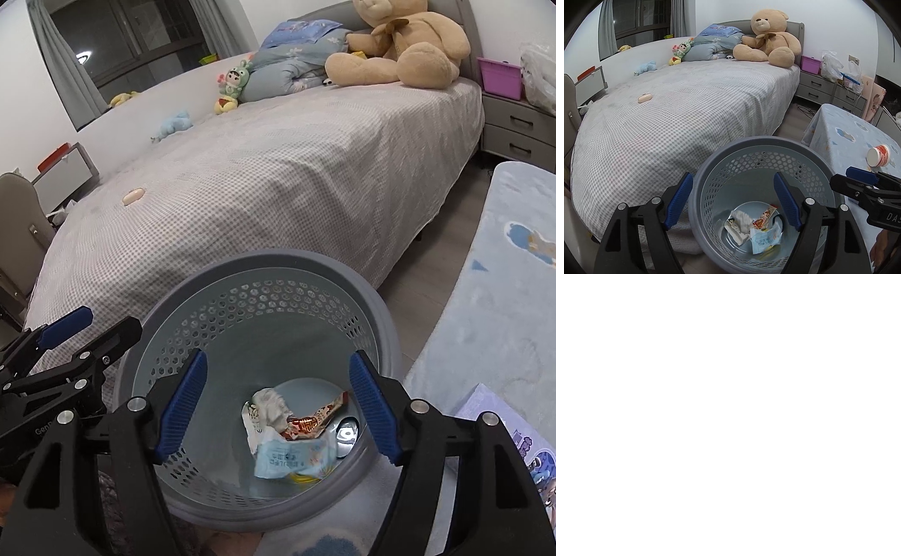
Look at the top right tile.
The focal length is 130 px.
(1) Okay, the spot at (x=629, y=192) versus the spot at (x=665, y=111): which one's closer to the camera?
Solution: spot at (x=629, y=192)
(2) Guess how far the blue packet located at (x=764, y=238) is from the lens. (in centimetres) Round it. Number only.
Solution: 28
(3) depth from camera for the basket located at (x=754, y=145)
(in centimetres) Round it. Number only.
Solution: 27
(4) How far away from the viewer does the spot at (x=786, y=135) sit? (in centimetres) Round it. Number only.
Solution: 98
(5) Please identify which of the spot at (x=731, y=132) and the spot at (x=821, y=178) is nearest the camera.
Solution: spot at (x=821, y=178)
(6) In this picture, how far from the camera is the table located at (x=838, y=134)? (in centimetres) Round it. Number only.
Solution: 31
